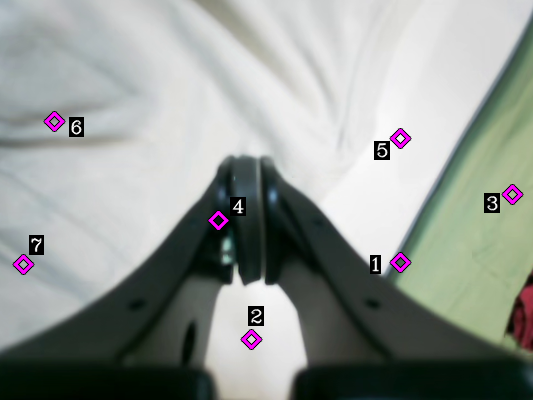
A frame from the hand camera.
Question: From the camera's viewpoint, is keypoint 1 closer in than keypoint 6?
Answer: no

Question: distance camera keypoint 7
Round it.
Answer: 13 centimeters from the camera.

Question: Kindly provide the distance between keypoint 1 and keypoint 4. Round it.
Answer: I get 25 centimeters.

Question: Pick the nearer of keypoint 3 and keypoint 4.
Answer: Looks like keypoint 4.

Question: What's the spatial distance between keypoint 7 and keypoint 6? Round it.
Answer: ~6 centimeters

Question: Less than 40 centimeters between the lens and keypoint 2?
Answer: yes

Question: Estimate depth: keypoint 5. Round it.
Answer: Roughly 24 centimeters from the viewpoint.

